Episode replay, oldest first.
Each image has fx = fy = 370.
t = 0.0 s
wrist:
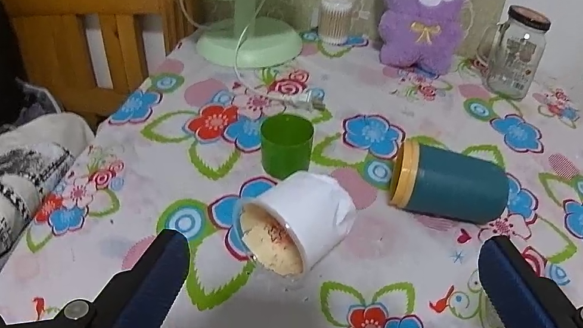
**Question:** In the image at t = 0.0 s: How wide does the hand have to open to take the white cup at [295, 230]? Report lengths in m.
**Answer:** 0.064

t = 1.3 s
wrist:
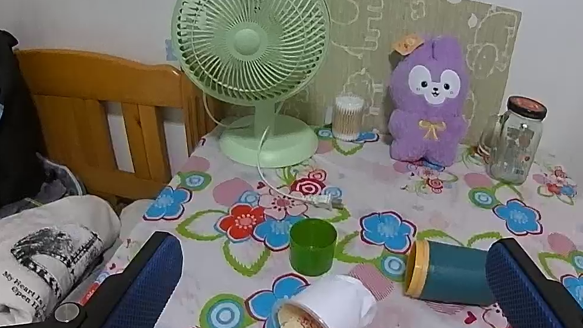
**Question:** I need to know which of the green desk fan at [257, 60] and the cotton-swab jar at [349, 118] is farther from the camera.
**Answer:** cotton-swab jar

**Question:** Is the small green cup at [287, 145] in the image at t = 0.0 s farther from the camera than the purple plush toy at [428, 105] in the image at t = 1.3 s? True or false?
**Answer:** false

